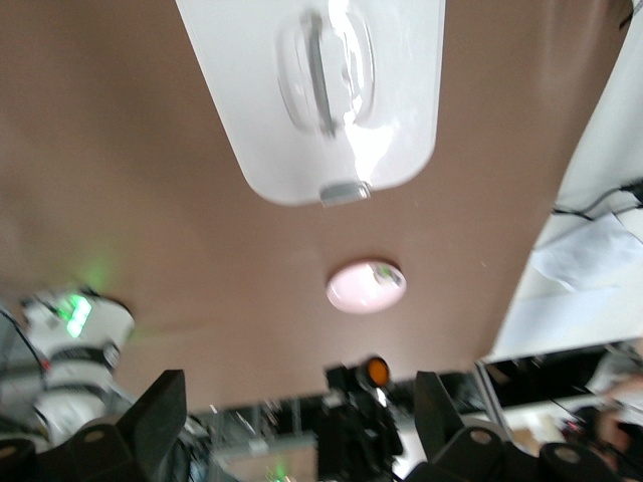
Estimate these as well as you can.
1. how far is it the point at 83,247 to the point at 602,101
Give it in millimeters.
~948 mm
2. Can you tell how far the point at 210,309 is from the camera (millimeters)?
~934 mm
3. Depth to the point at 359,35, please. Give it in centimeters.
~36.4 cm
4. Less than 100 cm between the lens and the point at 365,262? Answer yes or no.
yes
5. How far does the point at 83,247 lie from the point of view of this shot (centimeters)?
~73.5 cm
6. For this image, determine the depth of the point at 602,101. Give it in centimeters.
~63.0 cm
